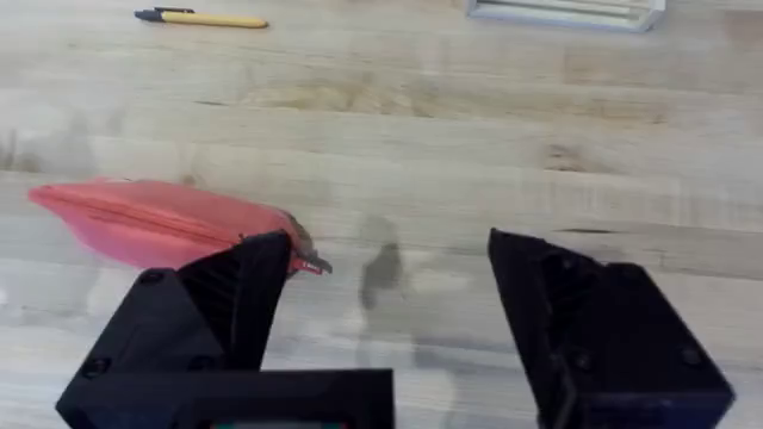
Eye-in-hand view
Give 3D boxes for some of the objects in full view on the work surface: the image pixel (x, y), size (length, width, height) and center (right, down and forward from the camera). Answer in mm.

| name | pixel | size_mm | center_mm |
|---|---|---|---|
| red zipper pouch | [143, 223] | [223, 75, 94] | [-173, 12, 399] |

